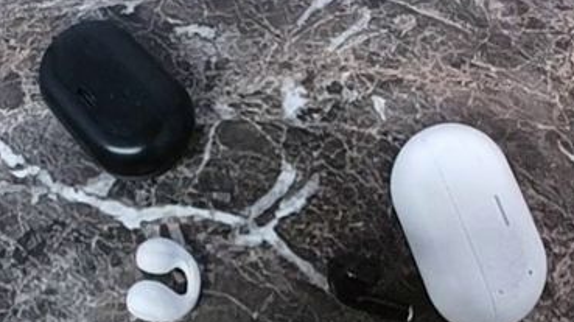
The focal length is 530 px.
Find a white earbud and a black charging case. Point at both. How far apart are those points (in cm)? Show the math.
White earbud: pixel (151, 302), depth: about 15.7 cm
Black charging case: pixel (120, 106), depth: about 17.0 cm
Difference in the image plane: about 6.2 cm
Depth difference = 17.0 - 15.7 = 1.3 cm
Straight-line distance = sqrt(difference in the image plane^2 + depth difference^2) = sqrt(6.2^2 + 1.3^2) = 6.3 cm
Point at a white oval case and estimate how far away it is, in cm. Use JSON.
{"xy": [459, 204], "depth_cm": 14.5}
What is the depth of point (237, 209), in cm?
17.7
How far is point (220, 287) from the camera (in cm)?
16.9
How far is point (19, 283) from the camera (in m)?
0.178
